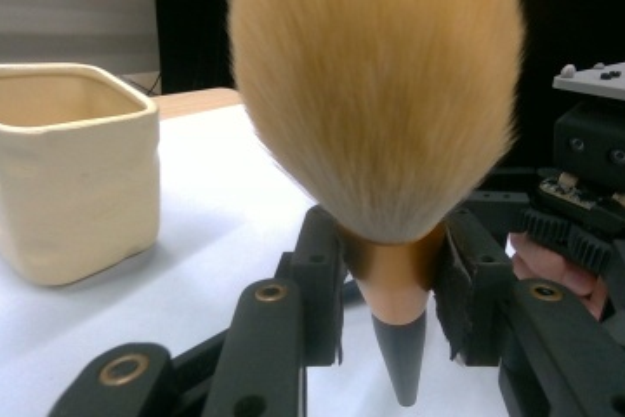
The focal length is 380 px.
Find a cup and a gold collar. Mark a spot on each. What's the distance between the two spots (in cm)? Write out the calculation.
Cup: at (65, 164), depth ≈ 18.8 cm
Gold collar: at (391, 268), depth ≈ 8.7 cm
Gap in the image plane ≈ 15.8 cm
Depth gap = 18.8 − 8.7 = 10.1 cm
Straight-line distance = √(gap in the image plane² + depth gap²) = √(15.8² + 10.1²) = 18.8 cm
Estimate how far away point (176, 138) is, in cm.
41.0
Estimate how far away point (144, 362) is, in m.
0.06
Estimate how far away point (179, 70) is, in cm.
129.5
